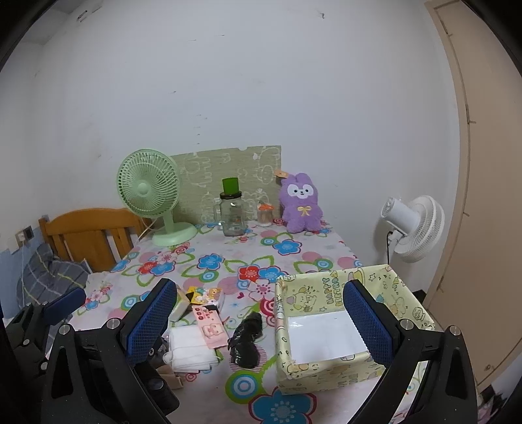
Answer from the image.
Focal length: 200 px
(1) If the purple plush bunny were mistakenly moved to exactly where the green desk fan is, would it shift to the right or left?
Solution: Left.
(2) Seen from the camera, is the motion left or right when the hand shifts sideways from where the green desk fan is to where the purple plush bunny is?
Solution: Right.
